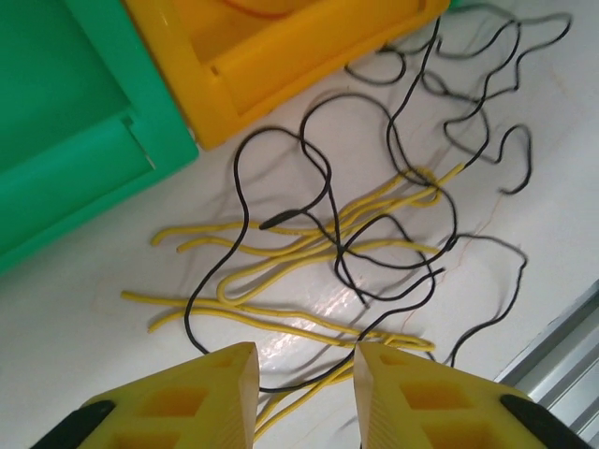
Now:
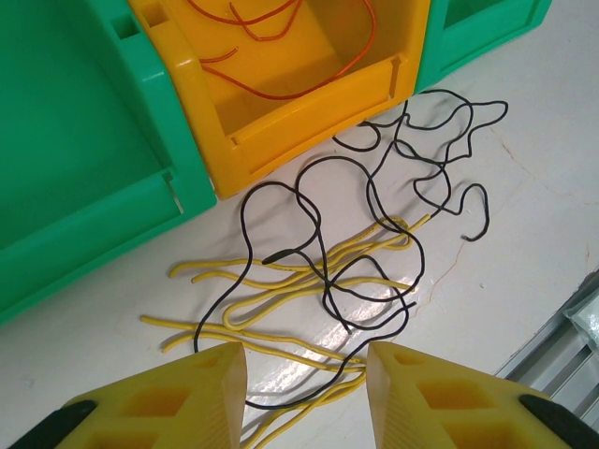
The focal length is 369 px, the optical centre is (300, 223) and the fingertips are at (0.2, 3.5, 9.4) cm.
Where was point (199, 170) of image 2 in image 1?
[169, 111]
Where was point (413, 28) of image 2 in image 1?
out of view
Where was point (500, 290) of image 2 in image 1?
[540, 251]
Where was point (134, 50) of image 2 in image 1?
out of view
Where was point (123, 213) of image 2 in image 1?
[74, 171]
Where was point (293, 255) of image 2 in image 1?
[298, 217]
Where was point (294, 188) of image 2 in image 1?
[298, 134]
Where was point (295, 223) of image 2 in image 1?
[300, 177]
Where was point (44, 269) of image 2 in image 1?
out of view
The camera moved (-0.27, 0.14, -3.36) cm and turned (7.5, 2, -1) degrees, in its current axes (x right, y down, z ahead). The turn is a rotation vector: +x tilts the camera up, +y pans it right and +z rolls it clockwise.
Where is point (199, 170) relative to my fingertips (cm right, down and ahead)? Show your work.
Match in image 1: (169, 111)
Lens distortion: small
Without the rotation = (169, 111) rotated by (-7.5, -2, 1) degrees = (160, 159)
Disparity in x = 160 - 199 = -39 px
Pixels from centre = 160 - 300 = -140 px
Depth = (focal length * move right - pixels from centre * move ahead) / disparity = (369 * (-0.27) - (-140) * (-3.36)) / (-39) = (-99.63 - 470.4) / (-39) = -570.03 / (-39) = 14.6 cm
Right of the camera = (x - centre x) * depth / focal length = (199 - 300) * 14.6 / 369 = -4.0 cm
Down from the camera = (y - centre y) * depth / focal length = (170 - 223) * 14.6 / 369 = -2.1 cm
From the fingertips = (right, down, depth) - fingertips = (-4.0, -2.1, 14.6) - (0.2, 3.5, 9.4) = (-4.2, -5.6, 5.2) cm
If I closed now, would that point be between the fingertips? no
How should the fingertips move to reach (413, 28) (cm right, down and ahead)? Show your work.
Match in image 1: out of view, so can't triangulate
Depth: about 16.9 cm
Right of the camera: about 5.2 cm
Down from the camera: about -9.1 cm
From the fingertips = (right, down, depth) - fingertips = (5.2, -9.1, 16.9) - (0.2, 3.5, 9.4) = (5.0, -12.6, 7.5) cm
If I closed now, would that point be between the fingertips? no
